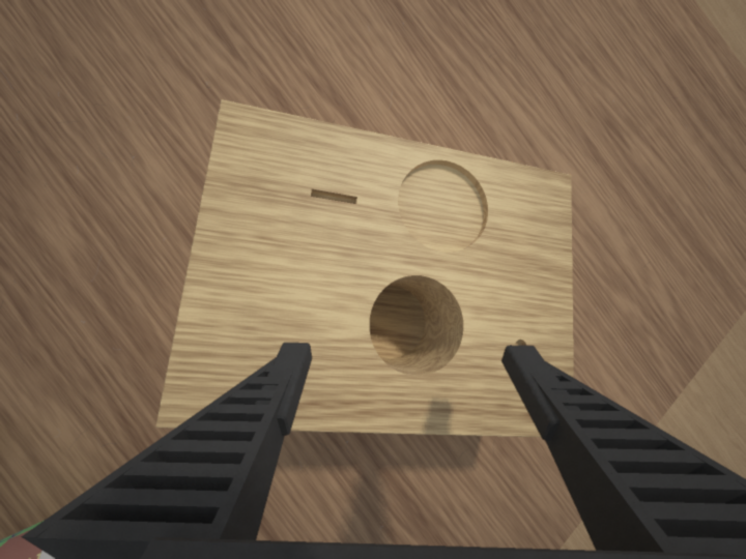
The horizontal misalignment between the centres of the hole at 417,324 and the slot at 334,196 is 3 in.
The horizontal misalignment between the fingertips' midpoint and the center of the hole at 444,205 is 3 in.
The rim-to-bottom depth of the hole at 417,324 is 2 in.
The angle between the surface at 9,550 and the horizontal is 64°.
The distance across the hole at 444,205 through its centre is 2 in.
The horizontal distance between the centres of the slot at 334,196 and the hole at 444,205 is 2 in.
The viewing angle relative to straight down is 13°.
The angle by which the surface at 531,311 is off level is 0°.
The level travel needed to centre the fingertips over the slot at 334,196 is 3 in.
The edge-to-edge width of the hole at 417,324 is 2 in.
